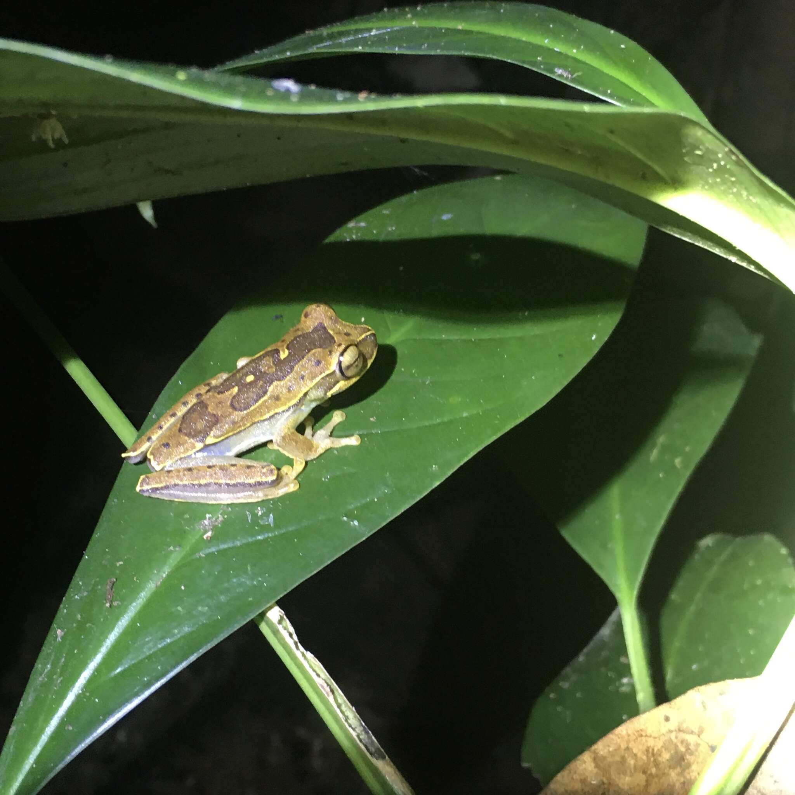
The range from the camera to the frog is 5.7 inches.
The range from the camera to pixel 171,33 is 7.0 inches.
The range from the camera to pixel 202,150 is 4.1 inches.
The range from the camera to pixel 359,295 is 5.2 inches.
